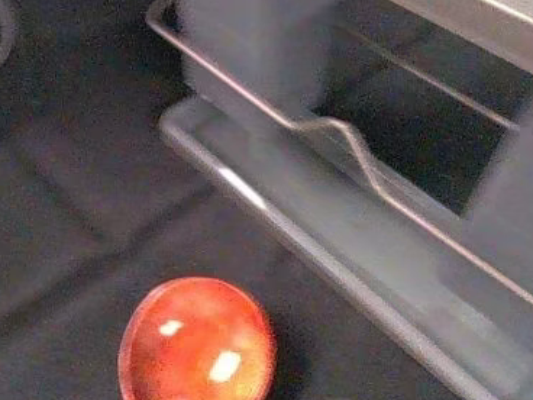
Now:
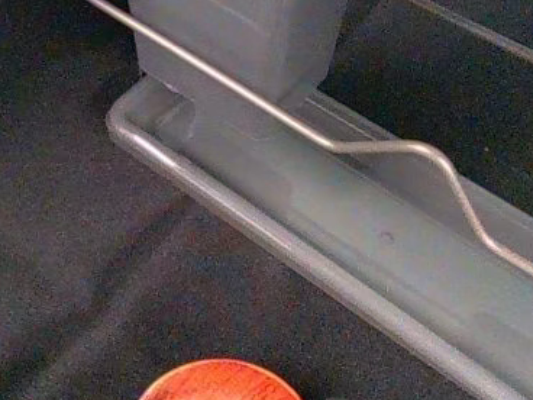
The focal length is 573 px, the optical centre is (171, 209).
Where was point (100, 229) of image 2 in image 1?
[144, 198]
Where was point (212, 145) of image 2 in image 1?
[235, 148]
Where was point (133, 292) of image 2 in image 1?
[160, 242]
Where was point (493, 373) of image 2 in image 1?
[418, 330]
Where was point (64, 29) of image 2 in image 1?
[142, 59]
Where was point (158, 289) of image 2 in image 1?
[178, 243]
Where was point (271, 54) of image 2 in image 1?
[265, 70]
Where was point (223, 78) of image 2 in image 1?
[232, 84]
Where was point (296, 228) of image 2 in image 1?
[287, 212]
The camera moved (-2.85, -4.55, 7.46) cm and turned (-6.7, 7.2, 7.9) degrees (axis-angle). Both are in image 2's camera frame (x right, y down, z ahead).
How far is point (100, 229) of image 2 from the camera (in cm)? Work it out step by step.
Match in image 1: (144, 198)
Lens distortion: small
Without the rotation = (144, 198) rotated by (6.7, -7.2, -7.9) degrees = (65, 139)
Parallax in y = 139 - 229 = -90 px
Pixels from centre = 139 - 209 = -70 px
Depth = (focal length * move down - pixels from centre * move ahead) / parallax = (573 * (-4.55) - (-70) * 7.46) / (-90) = (-2607.15 - (-522.2)) / (-90) = -2084.95 / (-90) = 23.2 cm
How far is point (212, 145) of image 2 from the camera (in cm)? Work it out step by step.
Match in image 1: (235, 148)
Lens distortion: small
Without the rotation = (235, 148) rotated by (6.7, -7.2, -7.9) degrees = (150, 76)
Parallax in y = 76 - 145 = -69 px
Pixels from centre = 76 - 209 = -133 px
Depth = (focal length * move down - pixels from centre * move ahead) / parallax = (573 * (-4.55) - (-133) * 7.46) / (-69) = (-2607.15 - (-992.18)) / (-69) = -1614.97 / (-69) = 23.4 cm
